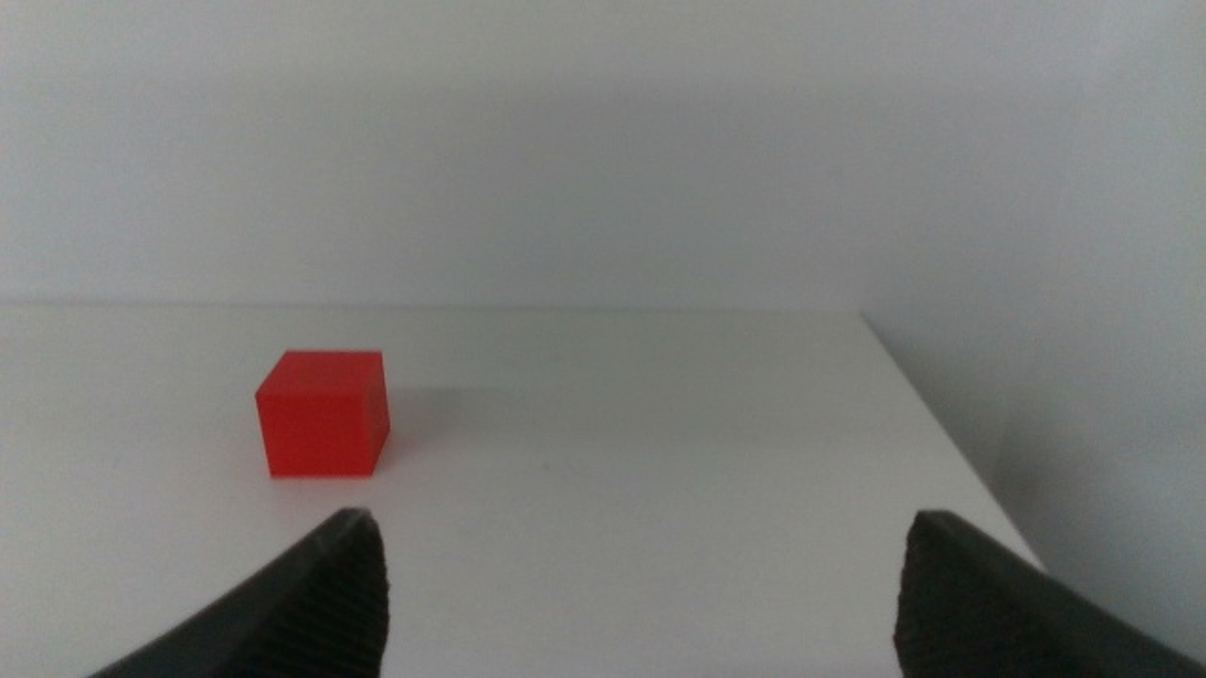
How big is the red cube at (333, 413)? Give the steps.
True size ≈ 6.6 cm
Edge pixels: (259, 413), (387, 413)
Size in pixels = 387 - 259 = 128 px
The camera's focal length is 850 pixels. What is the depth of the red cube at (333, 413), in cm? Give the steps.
Depth = focal length · true size / size in pixels = 850 · 6.6 / 128 = 43.8 cm
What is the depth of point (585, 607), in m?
0.360
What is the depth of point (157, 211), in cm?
61.9
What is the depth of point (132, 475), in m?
0.450
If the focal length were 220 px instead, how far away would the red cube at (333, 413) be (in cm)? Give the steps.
Depth = focal length · true size / size in pixels = 220 · 6.6 / 128 = 11.3 cm
